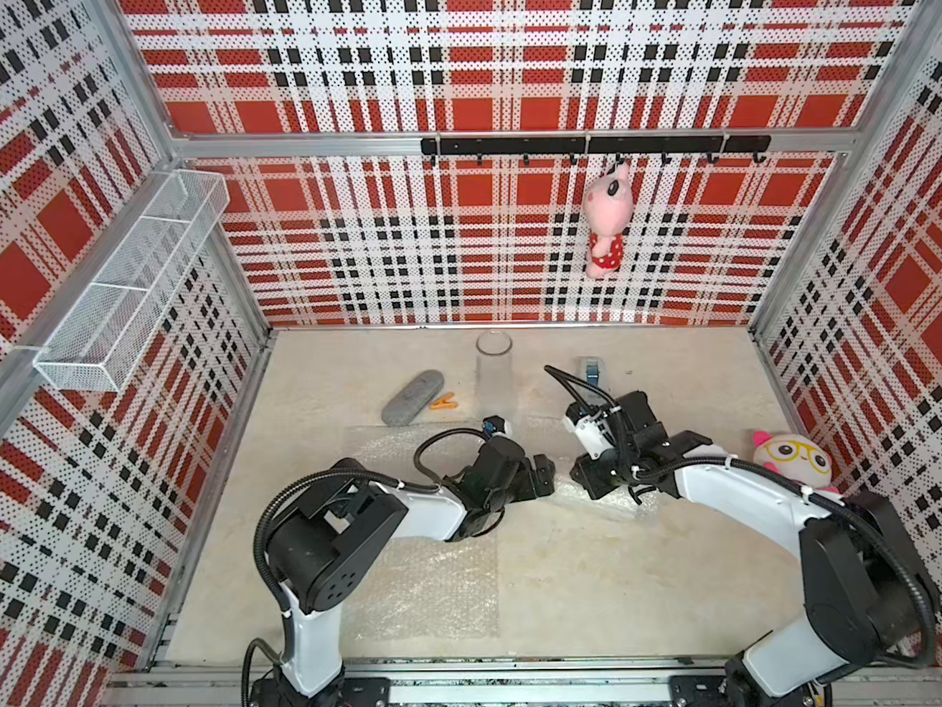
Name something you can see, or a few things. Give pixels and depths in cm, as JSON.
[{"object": "grey oval case", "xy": [412, 396], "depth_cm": 107.4}]
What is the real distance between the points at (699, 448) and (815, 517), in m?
0.170
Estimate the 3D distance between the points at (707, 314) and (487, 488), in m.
0.786
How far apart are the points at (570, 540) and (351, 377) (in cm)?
57.6
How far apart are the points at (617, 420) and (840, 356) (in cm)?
57.9
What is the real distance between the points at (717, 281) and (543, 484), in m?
0.664
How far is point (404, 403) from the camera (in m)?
1.061
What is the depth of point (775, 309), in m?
1.189
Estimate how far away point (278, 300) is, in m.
1.221
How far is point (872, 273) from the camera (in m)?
0.914
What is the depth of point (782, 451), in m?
0.939
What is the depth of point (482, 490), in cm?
75.3
